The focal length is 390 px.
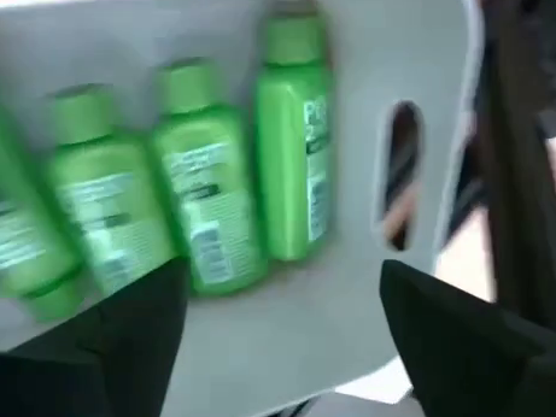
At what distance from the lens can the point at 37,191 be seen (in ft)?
0.439

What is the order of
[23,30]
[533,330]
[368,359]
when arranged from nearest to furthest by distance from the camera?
1. [533,330]
2. [23,30]
3. [368,359]

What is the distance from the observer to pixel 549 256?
0.422 feet

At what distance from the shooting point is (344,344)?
0.157 meters

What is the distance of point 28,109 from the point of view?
0.450 ft

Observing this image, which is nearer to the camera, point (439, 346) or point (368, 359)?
point (439, 346)

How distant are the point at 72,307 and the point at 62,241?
1.17 inches

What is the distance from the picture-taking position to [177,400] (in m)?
0.142

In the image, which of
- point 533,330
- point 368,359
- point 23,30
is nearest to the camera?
point 533,330

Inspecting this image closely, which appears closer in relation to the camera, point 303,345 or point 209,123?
point 209,123

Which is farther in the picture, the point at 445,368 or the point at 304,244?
the point at 304,244

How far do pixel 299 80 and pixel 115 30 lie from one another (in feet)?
0.225

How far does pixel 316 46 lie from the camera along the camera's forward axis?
0.137m

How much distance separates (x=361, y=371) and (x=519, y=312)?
59 millimetres

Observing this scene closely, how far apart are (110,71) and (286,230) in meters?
0.092

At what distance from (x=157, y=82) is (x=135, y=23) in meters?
0.022

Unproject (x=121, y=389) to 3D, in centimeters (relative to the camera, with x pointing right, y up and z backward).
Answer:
(-2.6, -3.0, -6.3)

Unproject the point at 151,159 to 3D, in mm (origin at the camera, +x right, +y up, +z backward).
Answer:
(-48, 19, -146)

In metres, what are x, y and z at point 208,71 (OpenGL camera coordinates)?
(-0.025, 0.049, -0.140)

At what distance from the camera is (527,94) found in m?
0.158

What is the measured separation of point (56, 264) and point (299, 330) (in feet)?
0.322

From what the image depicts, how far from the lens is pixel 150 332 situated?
0.075 metres

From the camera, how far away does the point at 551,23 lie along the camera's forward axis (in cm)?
18.2
